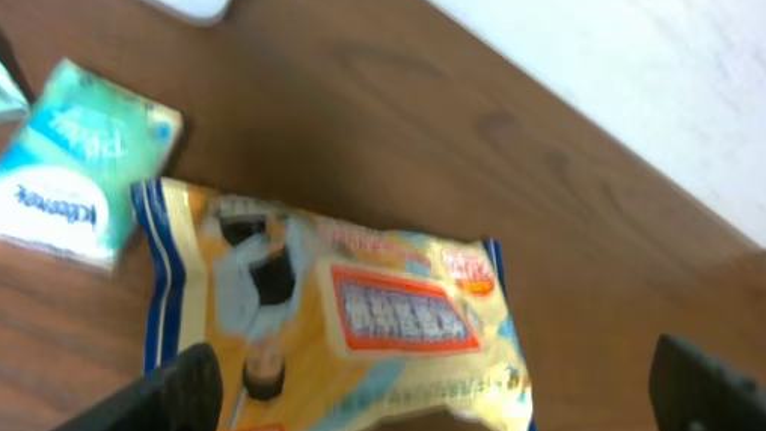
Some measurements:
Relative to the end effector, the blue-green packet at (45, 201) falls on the left.
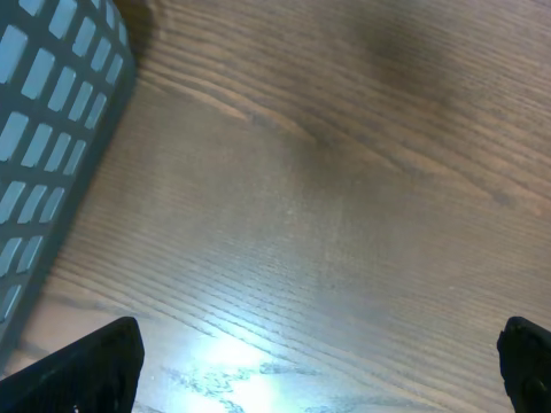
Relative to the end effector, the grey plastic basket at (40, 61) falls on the left.
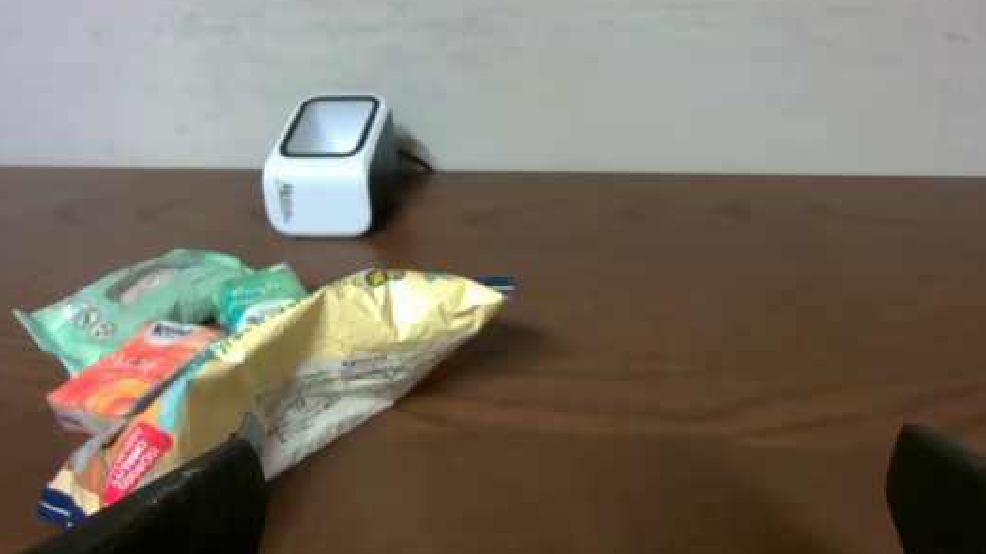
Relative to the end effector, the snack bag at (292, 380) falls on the left.
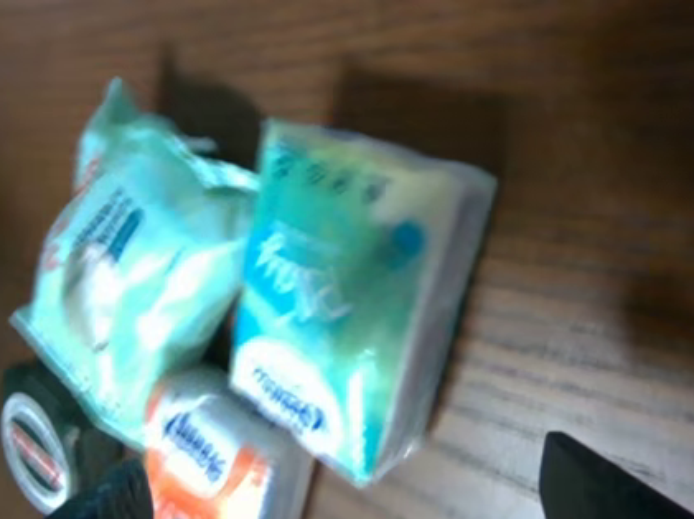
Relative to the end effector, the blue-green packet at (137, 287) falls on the left.
